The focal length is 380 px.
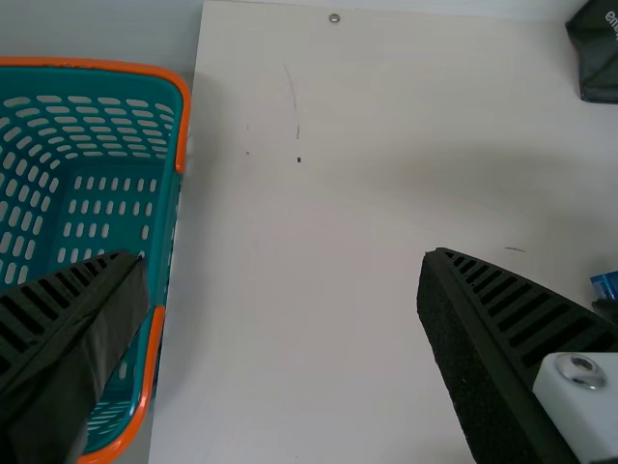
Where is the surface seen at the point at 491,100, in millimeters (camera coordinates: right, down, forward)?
(226, -156, 465)

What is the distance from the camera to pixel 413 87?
1.525 ft

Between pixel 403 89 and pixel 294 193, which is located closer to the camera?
pixel 294 193

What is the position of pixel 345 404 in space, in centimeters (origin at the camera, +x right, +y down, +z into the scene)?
(3.4, 16.8, 35.2)

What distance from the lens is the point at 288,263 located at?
1.282 ft

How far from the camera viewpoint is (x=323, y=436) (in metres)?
0.343

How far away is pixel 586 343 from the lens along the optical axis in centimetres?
7.2

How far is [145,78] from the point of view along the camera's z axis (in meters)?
0.400

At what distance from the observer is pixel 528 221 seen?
0.418 m

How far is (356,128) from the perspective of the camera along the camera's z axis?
44.3 cm

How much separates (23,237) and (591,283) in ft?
2.203

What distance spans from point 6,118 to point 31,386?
20.08 inches

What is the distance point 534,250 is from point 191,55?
0.540 meters

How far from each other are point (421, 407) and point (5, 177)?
535 mm

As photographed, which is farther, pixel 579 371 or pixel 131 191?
pixel 131 191

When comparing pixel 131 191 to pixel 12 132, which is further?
pixel 131 191

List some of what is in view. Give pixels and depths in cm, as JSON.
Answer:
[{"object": "basket", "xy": [164, 214], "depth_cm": 33.3}]

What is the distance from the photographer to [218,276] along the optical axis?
0.383 meters
